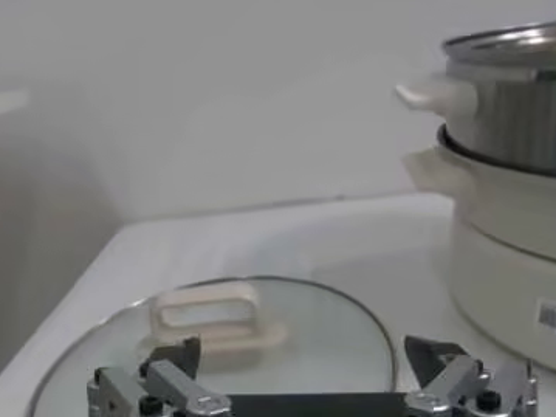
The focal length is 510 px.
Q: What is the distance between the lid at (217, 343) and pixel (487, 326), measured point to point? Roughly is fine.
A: 20 cm.
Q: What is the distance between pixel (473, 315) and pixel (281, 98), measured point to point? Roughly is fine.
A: 40 cm.
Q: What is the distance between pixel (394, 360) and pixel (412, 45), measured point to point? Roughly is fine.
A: 44 cm.
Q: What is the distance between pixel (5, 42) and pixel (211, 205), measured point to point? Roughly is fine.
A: 35 cm.
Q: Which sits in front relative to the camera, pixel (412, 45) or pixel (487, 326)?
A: Pixel (487, 326).
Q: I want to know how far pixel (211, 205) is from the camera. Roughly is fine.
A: 75 cm.
